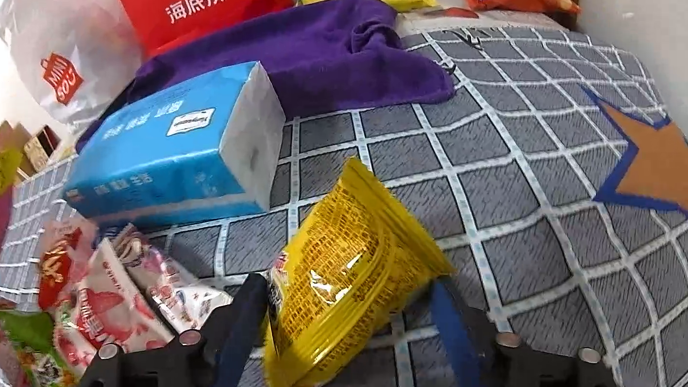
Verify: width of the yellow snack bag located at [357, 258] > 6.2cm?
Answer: no
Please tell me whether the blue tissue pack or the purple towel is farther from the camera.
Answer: the purple towel
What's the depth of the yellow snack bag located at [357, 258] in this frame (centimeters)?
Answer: 9.1cm
